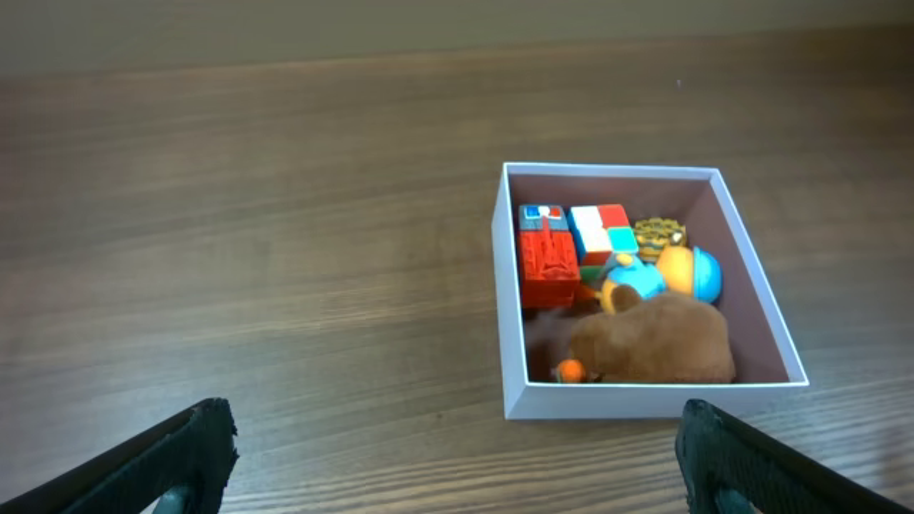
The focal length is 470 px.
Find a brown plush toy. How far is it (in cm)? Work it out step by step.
Location: (659, 343)
Endpoints: (572, 333), (727, 335)
Size in pixels = √((727 − 572)² + (335 − 333)²) = 155 px
True size ≈ 10.7 cm
Depth = focal length × true size / size in pixels = 470 × 10.7 / 155 = 32.4 cm
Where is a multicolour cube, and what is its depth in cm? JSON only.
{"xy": [601, 229], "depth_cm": 40.8}
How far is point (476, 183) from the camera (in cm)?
49.6
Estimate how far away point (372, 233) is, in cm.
45.6
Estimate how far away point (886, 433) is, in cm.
37.9
